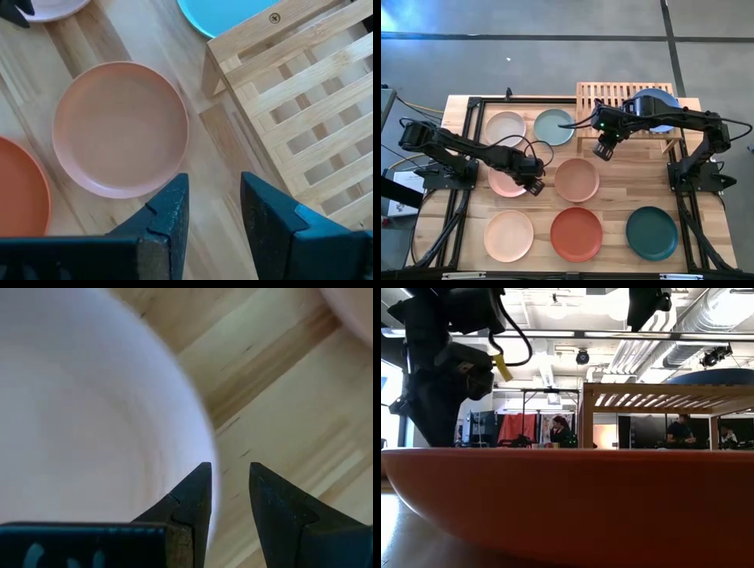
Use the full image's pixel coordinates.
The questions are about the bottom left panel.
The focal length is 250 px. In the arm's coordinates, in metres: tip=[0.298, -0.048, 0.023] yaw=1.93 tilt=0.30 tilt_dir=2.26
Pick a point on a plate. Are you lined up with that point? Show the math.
Plate: pixel (131, 459)
Where the gripper would land: (211, 449)
Offset right in the image ≈ -0.043 m
Offset up in the image ≈ -0.002 m
Image right, in the arm's axes = (cos(yaw), sin(yaw)) = (cos(1.93), sin(1.93)) = (-0.352, 0.936)
Image up, in the arm's axes = (-sin(yaw), cos(yaw)) = (-0.936, -0.352)
Move = offset right * image right + offset up * image up = -0.043 * (-0.352, 0.936) + (-0.002) * (-0.936, -0.352) = (0.017, -0.040) m
Goal = tip + move = (0.298, -0.048) + (0.017, -0.040) = (0.315, -0.088) m
Length of the move = sqrt(0.017^2 + (-0.040)^2) = 0.043 m
Lined up (within 0.02 m)? 0.043 >= 0.02, so no
